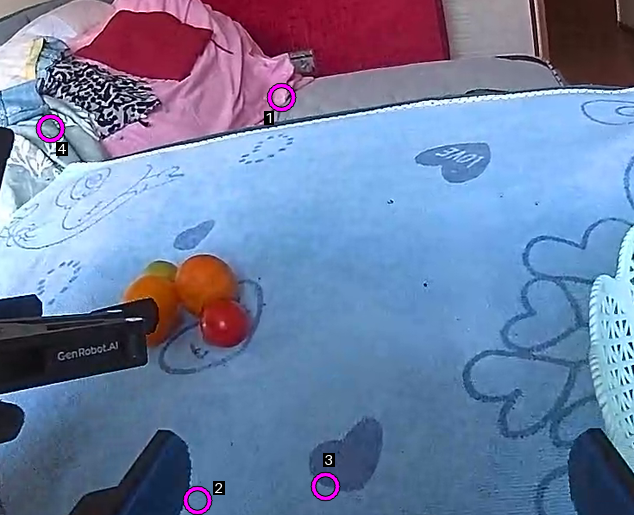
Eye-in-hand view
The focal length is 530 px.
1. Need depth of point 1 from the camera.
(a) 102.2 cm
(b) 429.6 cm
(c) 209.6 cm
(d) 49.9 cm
c
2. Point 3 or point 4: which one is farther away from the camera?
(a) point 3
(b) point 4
b
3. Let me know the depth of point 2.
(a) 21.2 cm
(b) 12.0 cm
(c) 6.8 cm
a
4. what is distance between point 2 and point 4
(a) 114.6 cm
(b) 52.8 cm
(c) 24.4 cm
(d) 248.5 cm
a
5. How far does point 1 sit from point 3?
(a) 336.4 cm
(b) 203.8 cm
b
